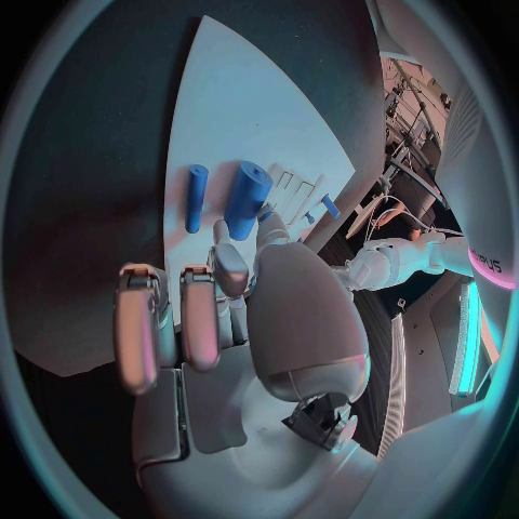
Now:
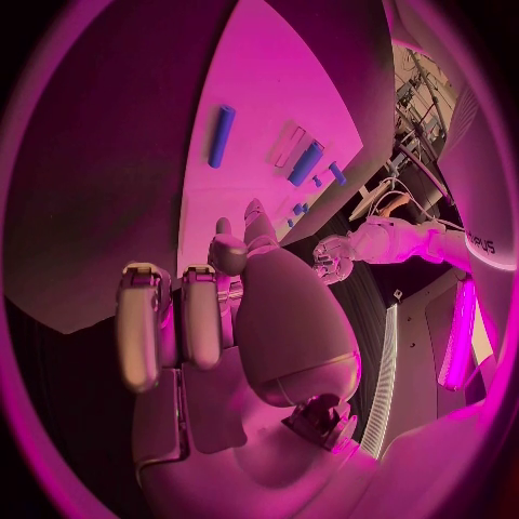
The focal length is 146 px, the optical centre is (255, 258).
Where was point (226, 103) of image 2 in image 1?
[197, 161]
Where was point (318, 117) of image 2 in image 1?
[305, 154]
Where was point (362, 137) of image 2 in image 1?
[354, 162]
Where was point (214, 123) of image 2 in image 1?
[187, 186]
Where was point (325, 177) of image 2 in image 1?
[318, 211]
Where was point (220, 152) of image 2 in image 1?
[196, 218]
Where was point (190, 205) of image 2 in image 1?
[175, 267]
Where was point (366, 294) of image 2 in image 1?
[369, 310]
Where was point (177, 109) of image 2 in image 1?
[144, 177]
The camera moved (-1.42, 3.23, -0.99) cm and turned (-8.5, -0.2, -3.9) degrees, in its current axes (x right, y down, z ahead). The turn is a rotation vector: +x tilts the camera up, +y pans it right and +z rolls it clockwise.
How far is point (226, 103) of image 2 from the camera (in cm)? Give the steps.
Same point in image 1: (197, 161)
Lens distortion: too large to triangulate
Depth by eye ≈ 9.9 cm
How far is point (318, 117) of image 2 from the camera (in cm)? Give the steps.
Same point in image 1: (305, 154)
Lens distortion: too large to triangulate
Depth by eye ≈ 15.5 cm
